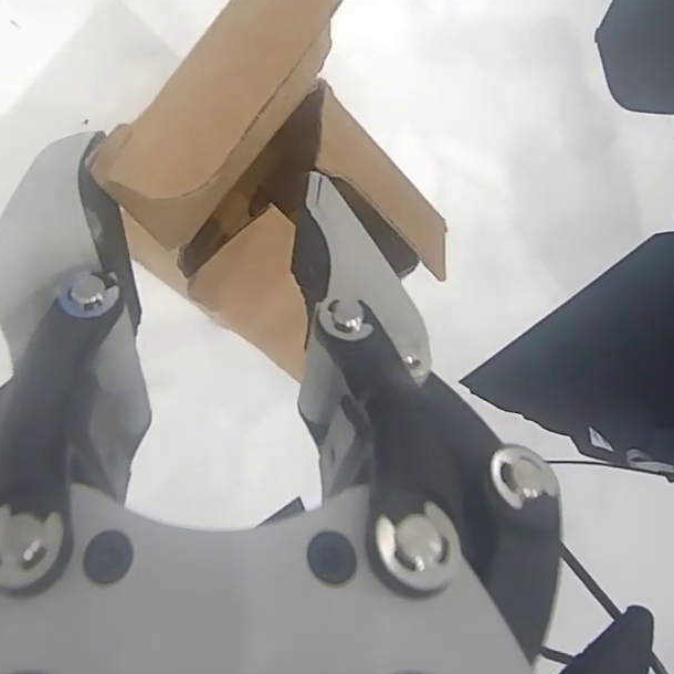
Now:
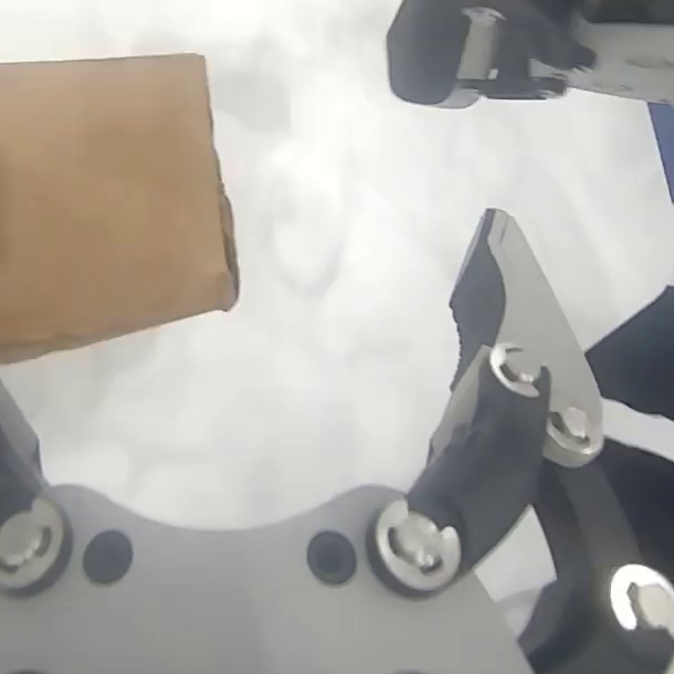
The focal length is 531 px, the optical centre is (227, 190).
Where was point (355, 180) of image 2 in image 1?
[403, 134]
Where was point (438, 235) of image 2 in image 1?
[473, 183]
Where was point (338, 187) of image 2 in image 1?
[388, 141]
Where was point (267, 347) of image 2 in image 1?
hidden
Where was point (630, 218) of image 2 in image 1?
[641, 159]
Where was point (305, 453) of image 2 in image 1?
hidden
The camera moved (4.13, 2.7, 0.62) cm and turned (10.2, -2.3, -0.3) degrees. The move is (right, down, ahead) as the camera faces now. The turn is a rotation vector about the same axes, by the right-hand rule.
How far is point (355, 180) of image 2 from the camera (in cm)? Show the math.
In image 1: (403, 134)
Lens distortion: small
With the camera's turn undone = (403, 134) rotated by (-10.2, 2.3, 0.3) degrees = (427, 230)
Shift in x = 427 - 355 = 72 px
Pixels from centre = 427 - 227 = 200 px
Depth = (focal length × move right - pixels from centre × move ahead) / shift = (531 × 4.13 - 200 × 0.62) / 72 = (2193.03 - 124) / 72 = 2069.03 / 72 = 28.7 cm
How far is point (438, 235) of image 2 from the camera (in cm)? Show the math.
In image 1: (473, 183)
Lens distortion: small
With the camera's turn undone = (473, 183) rotated by (-10.2, 2.3, 0.3) degrees = (503, 281)
Shift in x = 503 - 438 = 65 px
Pixels from centre = 503 - 227 = 276 px
Depth = (focal length × move right - pixels from centre × move ahead) / shift = (531 × 4.13 - 276 × 0.62) / 65 = (2193.03 - 171.12) / 65 = 2021.91 / 65 = 31.1 cm
